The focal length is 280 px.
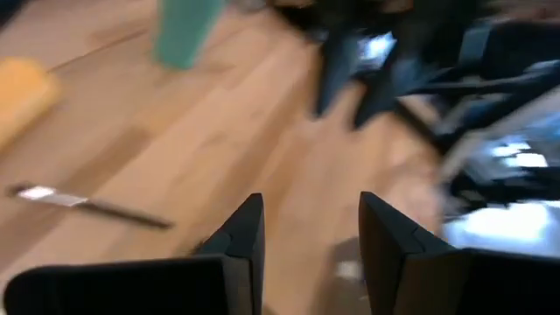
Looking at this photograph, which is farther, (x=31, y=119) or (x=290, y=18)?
(x=290, y=18)

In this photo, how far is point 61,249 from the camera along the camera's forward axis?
0.24 metres

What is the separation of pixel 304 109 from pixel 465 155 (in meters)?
0.44

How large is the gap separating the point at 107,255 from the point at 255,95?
12.36 inches

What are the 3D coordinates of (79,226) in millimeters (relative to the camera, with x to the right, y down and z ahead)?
(-181, 59, 250)

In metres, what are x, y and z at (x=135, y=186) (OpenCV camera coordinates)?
(-0.153, 0.028, 0.294)

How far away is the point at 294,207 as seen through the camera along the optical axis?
39.3 cm

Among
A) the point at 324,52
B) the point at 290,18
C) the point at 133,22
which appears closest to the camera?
the point at 324,52

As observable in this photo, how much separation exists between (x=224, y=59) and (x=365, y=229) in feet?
1.46

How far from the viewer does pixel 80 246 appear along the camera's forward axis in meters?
0.24

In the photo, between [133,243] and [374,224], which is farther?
[133,243]

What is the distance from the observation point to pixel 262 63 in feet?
1.75

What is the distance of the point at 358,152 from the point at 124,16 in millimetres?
447

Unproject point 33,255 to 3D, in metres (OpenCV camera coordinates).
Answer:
(-0.198, 0.076, 0.225)

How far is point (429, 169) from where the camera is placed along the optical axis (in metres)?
0.68

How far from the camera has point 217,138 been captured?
1.260 ft

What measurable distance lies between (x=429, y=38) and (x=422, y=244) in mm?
119

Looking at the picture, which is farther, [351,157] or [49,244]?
[351,157]

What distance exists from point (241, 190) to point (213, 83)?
0.591 ft

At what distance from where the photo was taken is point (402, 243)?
2.63 inches

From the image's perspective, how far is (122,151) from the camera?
30.6 cm

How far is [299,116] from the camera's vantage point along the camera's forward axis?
1.666 ft

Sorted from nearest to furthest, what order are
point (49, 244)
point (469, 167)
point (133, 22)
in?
point (49, 244) → point (133, 22) → point (469, 167)
